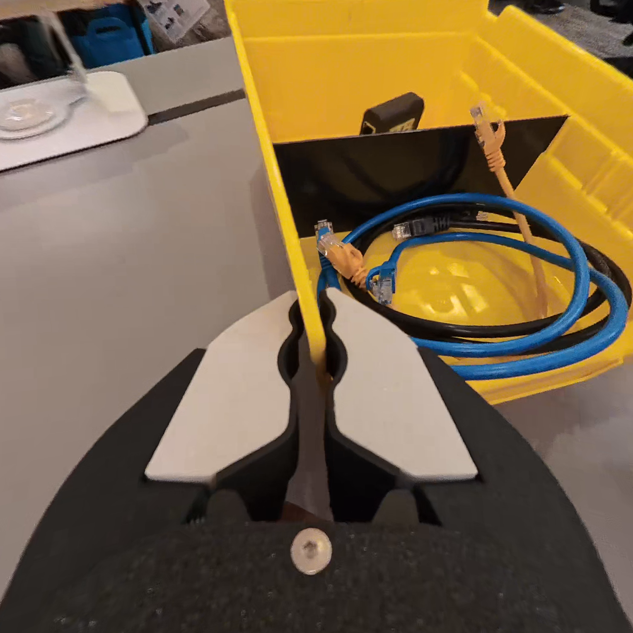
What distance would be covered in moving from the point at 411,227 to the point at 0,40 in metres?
1.707

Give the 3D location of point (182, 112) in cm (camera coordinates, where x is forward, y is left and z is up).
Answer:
(38.2, 15.3, 23.3)

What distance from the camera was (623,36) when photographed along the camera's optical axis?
2084mm

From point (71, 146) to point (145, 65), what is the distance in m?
0.195

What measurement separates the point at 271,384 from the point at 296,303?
0.040 meters

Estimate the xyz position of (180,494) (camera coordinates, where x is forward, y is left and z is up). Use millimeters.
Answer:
(60, 24, -32)

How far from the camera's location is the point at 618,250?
0.200 metres

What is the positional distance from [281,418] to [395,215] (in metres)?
0.193

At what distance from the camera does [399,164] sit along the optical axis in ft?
0.703

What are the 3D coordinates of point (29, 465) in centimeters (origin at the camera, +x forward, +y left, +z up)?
(18.4, 15.8, -8.2)

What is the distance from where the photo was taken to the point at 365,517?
0.542ft

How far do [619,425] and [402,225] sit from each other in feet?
0.585

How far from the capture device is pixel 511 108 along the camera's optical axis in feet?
0.850

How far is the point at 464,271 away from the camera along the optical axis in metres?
0.235

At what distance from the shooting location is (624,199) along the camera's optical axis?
0.195m

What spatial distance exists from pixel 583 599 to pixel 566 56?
0.298 meters

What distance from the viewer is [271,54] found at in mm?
259

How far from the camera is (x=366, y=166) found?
0.209 meters
